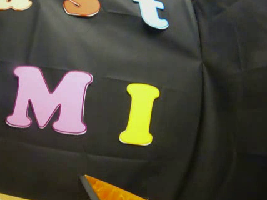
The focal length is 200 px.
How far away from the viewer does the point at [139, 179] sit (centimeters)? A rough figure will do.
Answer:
83 cm.
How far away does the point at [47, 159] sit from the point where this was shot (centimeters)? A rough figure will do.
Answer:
73 cm.
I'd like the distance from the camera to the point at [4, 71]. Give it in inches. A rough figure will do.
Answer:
29 in.
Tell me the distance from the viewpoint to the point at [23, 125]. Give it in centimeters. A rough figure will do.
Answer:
72 cm.
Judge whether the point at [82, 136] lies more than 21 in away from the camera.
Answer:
Yes.
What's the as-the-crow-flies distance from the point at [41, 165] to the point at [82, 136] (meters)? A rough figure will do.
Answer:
0.21 m.
